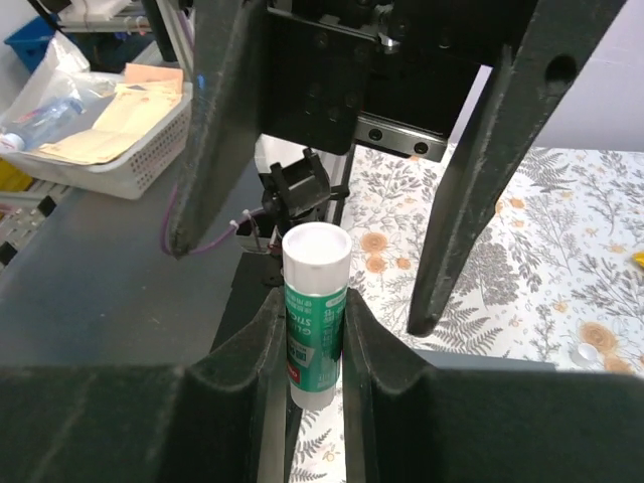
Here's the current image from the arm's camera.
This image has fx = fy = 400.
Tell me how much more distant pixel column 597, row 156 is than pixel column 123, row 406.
approx. 64.6 cm
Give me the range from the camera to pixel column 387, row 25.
approx. 13.6 cm
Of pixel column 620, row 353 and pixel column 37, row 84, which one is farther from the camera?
pixel column 37, row 84
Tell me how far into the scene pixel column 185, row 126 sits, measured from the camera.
approx. 73.6 cm
